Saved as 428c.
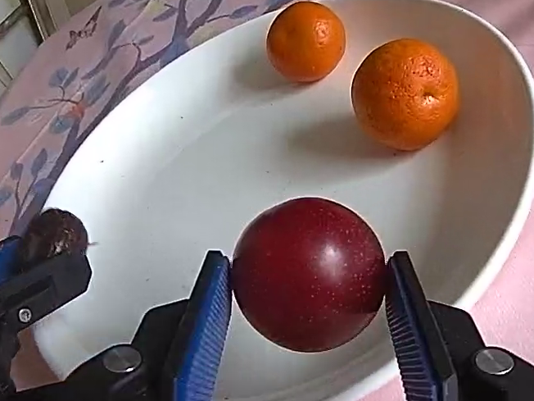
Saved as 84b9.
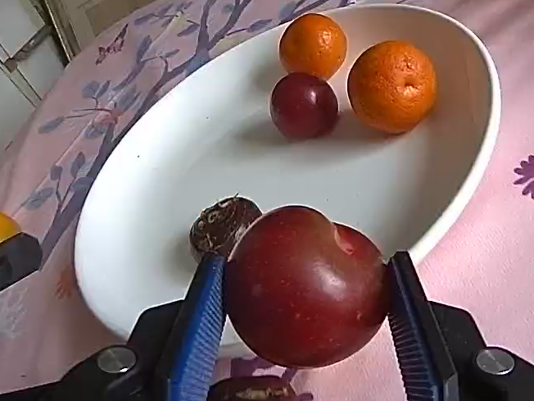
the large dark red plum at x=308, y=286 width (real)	38 millimetres.
